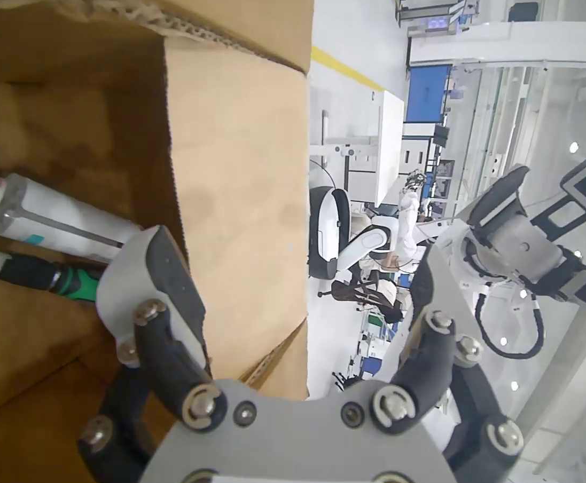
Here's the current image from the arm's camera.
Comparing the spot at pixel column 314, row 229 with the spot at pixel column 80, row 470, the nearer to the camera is the spot at pixel column 80, row 470.
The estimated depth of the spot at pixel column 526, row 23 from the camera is 3.9 m.
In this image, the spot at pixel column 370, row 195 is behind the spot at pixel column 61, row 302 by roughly 2.9 m.
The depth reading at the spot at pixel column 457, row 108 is 5.8 m.
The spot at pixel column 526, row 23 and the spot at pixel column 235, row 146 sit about 6.9 m from each other.
